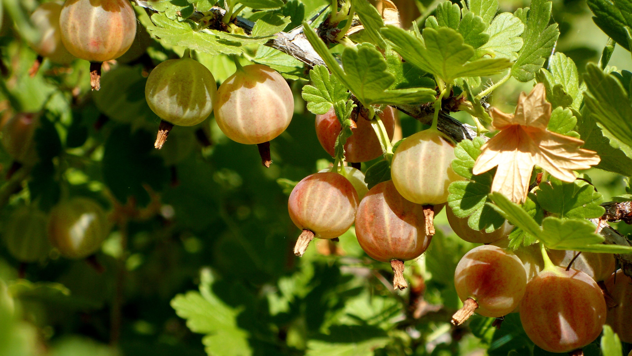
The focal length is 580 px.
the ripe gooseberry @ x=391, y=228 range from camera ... 5.1 inches.
